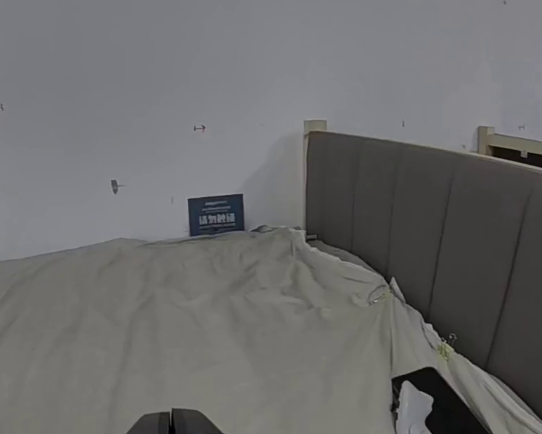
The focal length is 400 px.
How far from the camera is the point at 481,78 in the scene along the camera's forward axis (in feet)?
4.826

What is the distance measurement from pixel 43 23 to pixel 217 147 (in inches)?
25.80

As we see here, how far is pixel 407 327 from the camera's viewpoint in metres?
0.629

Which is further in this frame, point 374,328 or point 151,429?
point 374,328

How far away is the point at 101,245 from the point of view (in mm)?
1111

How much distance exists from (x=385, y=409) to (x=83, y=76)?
3.618 feet

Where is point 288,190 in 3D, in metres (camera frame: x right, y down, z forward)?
(0.059, -0.087, 1.314)

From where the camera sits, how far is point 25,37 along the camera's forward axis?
935mm

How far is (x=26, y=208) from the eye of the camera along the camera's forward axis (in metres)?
1.049

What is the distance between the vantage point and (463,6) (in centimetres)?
137.1

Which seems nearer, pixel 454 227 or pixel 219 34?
pixel 454 227

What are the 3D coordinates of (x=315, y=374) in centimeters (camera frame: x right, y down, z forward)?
(7.1, 22.4, 54.7)

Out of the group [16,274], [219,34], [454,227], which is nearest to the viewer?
[454,227]

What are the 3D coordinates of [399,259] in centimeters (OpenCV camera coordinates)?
(24.9, 7.8, 74.9)

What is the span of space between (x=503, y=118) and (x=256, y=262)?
4.395 ft

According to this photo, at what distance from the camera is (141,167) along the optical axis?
3.755 feet

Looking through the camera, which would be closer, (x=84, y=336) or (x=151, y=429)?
(x=151, y=429)

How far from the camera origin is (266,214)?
1309 millimetres

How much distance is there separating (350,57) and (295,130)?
1.058ft

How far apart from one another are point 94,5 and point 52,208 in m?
0.634

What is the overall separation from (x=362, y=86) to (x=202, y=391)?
44.48 inches

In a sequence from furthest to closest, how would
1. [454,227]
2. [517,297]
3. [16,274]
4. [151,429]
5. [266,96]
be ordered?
1. [266,96]
2. [16,274]
3. [454,227]
4. [517,297]
5. [151,429]

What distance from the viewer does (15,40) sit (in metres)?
0.926
